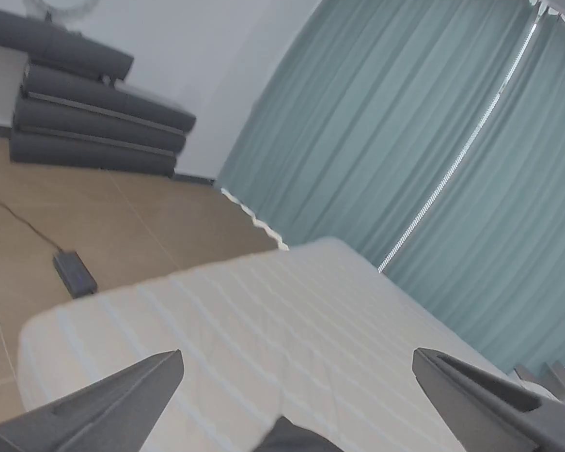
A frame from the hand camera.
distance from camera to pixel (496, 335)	128.9 centimeters.
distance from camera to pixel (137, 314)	37.3 centimeters.
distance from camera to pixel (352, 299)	87.8 centimeters.
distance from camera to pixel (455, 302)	143.2 centimeters.
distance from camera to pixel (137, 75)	158.2 centimeters.
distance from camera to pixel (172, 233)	141.4 centimeters.
